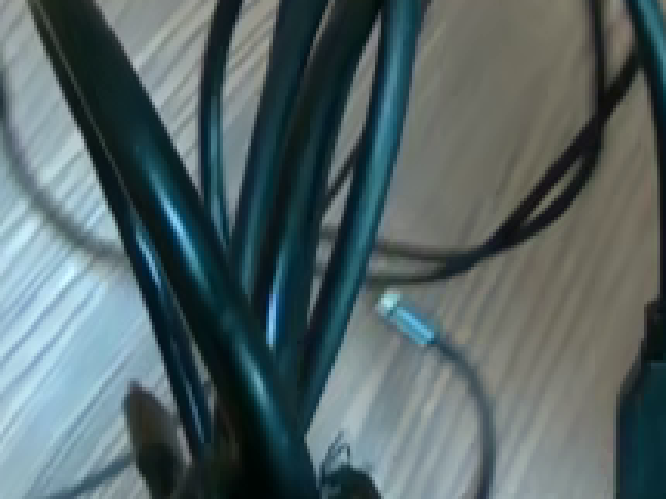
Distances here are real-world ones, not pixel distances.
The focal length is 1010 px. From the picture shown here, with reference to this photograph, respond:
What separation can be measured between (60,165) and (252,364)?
1.166 ft

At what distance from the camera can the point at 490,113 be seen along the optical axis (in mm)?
468

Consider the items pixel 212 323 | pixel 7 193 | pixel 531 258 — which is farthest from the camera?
pixel 531 258

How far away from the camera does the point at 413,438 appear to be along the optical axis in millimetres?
438

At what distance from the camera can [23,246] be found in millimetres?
419

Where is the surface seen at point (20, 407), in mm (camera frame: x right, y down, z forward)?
(-126, 63, 409)

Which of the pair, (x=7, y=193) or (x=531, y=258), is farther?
(x=531, y=258)

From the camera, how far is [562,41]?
0.481 metres

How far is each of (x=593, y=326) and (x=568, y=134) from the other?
89 mm

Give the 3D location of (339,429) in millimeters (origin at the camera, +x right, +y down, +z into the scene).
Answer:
(2, 75, 433)

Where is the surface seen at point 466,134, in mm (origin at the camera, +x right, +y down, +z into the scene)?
(61, -53, 464)

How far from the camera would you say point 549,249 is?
1.521 ft

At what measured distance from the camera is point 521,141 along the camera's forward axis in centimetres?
46.9

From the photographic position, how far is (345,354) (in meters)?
0.438

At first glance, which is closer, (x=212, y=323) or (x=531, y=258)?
(x=212, y=323)

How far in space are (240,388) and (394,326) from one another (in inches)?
13.90

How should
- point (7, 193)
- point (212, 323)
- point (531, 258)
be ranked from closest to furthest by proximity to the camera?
point (212, 323)
point (7, 193)
point (531, 258)

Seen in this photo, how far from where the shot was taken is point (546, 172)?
0.468m

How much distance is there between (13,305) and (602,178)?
10.62 inches

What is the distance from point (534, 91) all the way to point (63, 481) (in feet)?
0.889

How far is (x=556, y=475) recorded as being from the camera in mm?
447

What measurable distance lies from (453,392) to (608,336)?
0.077 metres
